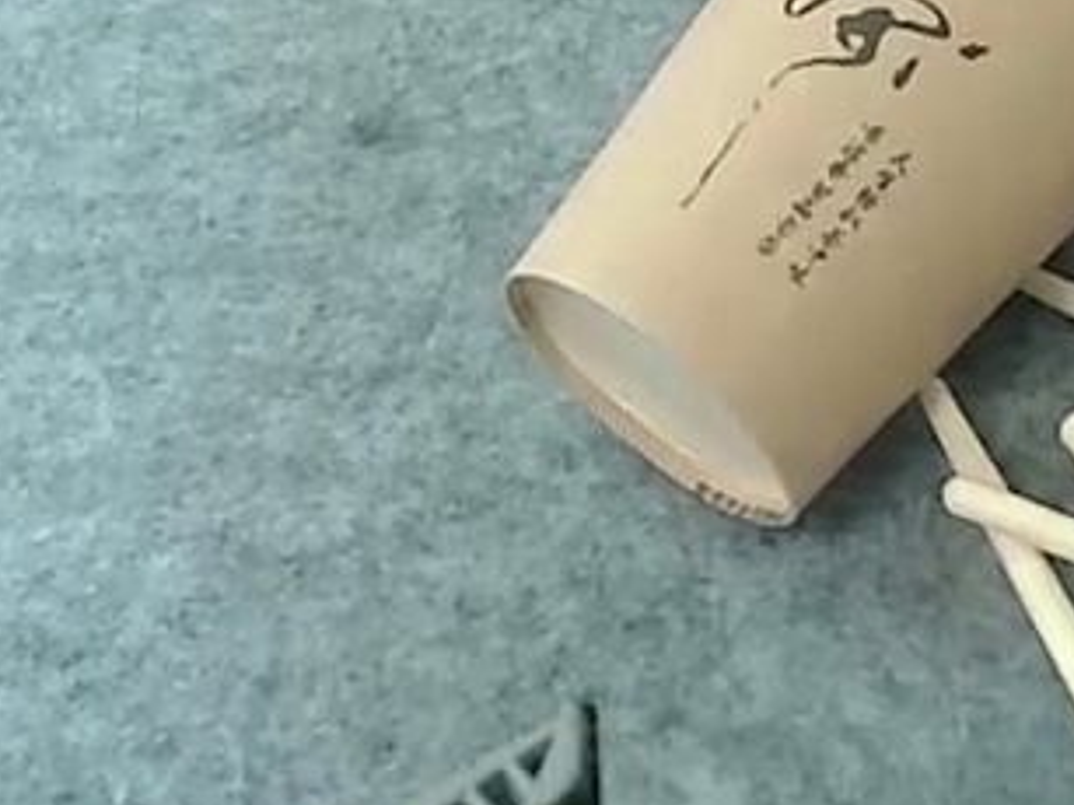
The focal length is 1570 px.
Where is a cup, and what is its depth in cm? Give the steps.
Position in the image: (862, 148)
Endpoints: (703, 5), (1002, 301)
Size in the image = √((1002 - 703)² + (301 - 5)²) = 421 px
Actual size ≈ 5.4 cm
Distance from the camera = focal length × actual size / size in the image = 1570 × 5.4 / 421 = 20.1 cm
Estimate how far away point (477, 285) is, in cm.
25.5
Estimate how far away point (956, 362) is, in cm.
23.1
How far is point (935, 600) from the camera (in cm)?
21.3
